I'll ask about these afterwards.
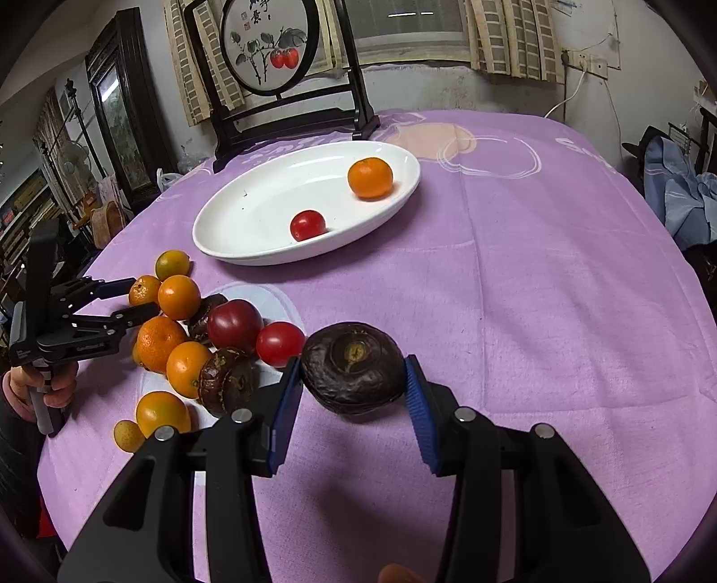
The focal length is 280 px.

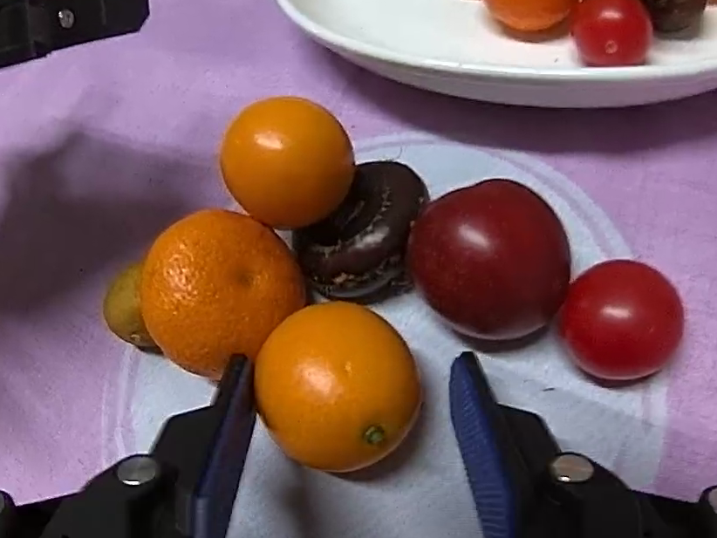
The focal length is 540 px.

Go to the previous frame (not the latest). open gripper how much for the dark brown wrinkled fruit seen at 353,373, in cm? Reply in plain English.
The real width of the dark brown wrinkled fruit seen at 353,373 is roughly 4.3 cm.
